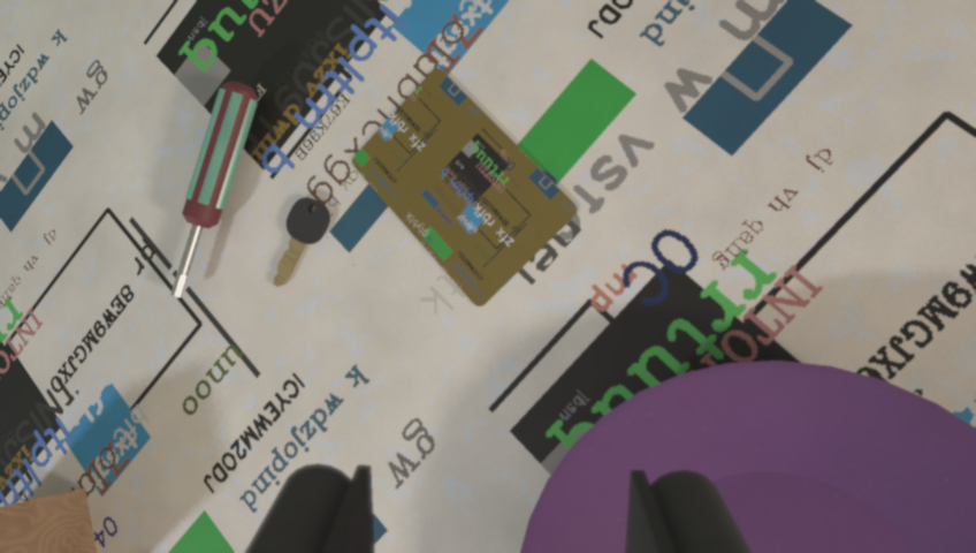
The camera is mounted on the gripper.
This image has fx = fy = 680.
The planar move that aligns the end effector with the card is 0.6 inches left and 1.2 inches up.
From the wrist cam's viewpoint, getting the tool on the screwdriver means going up.
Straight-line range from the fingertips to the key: 8.2 inches.
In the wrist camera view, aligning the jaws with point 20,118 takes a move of 9.9 inches left and 2.1 inches up.
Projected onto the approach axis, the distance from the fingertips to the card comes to 7.0 inches.
